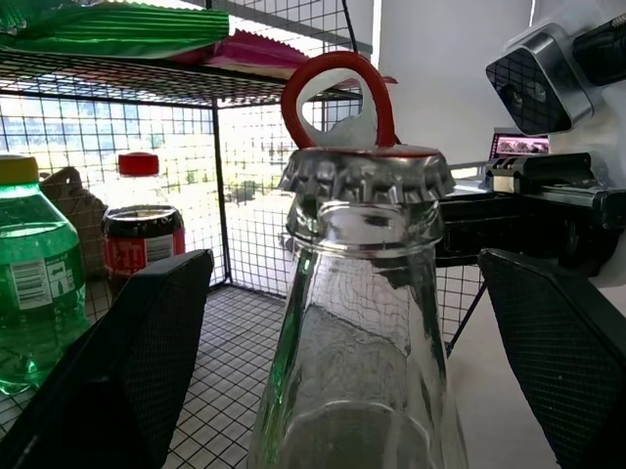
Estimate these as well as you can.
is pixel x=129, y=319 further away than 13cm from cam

No.

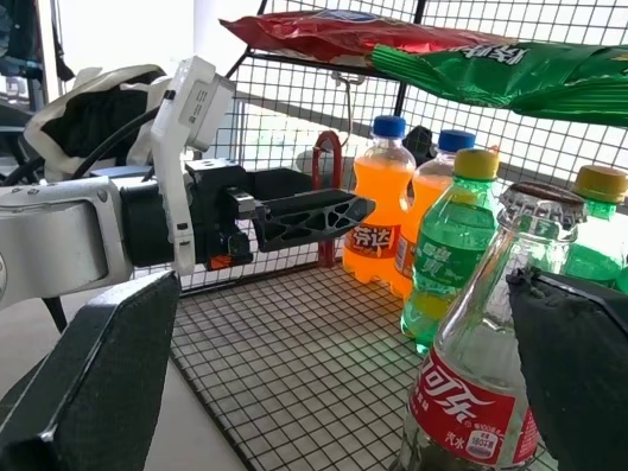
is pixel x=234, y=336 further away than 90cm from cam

No.

